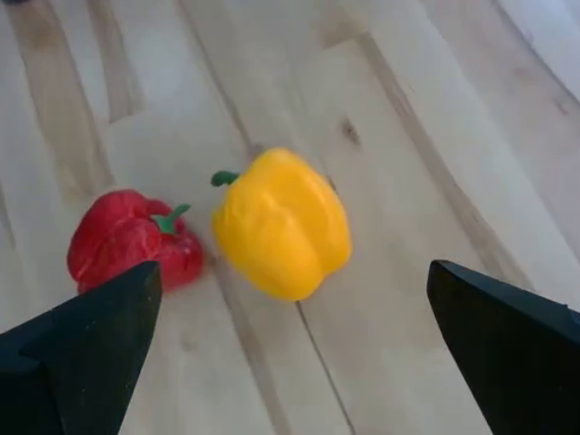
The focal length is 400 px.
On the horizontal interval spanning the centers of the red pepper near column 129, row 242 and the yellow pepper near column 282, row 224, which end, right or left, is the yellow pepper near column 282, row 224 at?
right
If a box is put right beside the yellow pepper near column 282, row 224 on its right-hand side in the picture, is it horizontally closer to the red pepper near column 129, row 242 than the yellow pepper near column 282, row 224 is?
no
